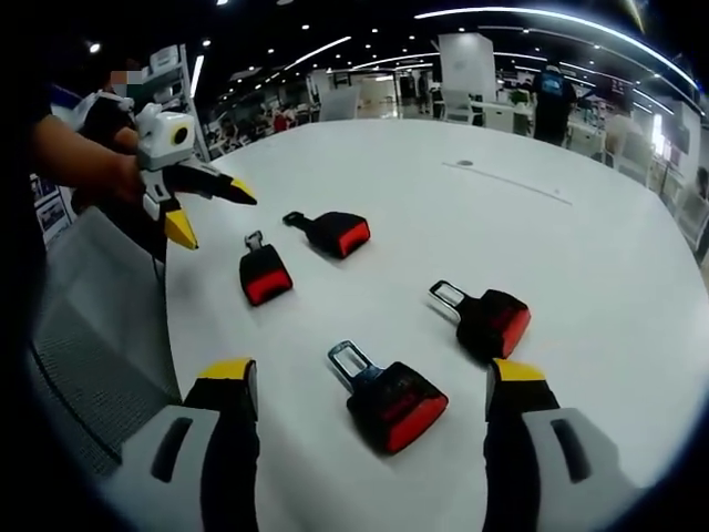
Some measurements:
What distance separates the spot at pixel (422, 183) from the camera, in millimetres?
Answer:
418 millimeters
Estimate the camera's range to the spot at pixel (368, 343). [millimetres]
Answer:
186 millimeters
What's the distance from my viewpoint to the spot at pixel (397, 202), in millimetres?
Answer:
369 millimeters
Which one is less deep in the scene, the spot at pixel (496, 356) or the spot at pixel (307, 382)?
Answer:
the spot at pixel (496, 356)
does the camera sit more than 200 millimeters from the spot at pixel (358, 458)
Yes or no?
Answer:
no
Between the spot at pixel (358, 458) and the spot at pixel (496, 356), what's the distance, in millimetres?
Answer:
121 millimeters
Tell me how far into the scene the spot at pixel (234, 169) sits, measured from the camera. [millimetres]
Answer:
897 millimeters
